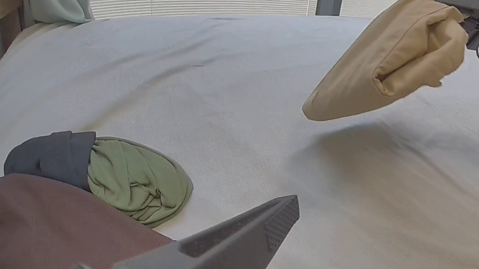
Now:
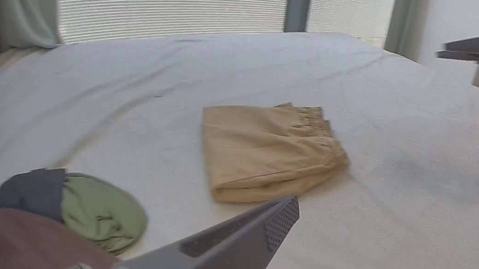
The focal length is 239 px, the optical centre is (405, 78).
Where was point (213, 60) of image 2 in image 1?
[252, 38]
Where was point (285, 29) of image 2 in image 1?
[318, 14]
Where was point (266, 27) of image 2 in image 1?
[292, 14]
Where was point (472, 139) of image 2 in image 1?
out of view
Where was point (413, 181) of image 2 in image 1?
[468, 154]
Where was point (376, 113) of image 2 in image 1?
[421, 91]
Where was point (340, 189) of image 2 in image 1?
[400, 159]
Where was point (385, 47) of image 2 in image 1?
hidden
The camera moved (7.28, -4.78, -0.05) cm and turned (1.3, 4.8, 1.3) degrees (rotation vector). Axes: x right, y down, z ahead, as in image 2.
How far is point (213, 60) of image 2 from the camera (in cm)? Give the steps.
In image 1: (252, 38)
Lens distortion: too large to triangulate
Depth by eye ≈ 69.8 cm
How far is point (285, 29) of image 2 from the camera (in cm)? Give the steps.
In image 1: (318, 14)
Lens distortion: too large to triangulate
Depth by eye ≈ 148.3 cm
